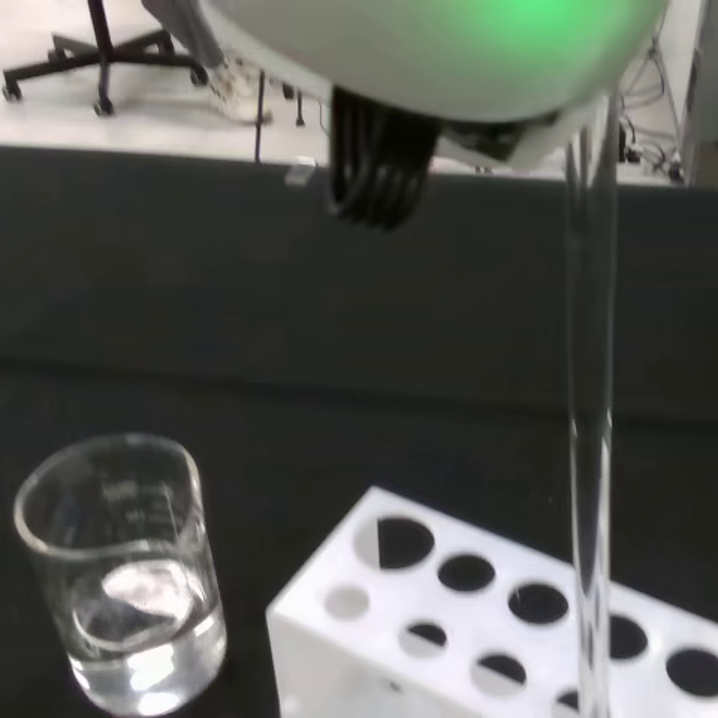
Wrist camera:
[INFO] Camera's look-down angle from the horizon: 36 deg
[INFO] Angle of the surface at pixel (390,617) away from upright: 89 deg
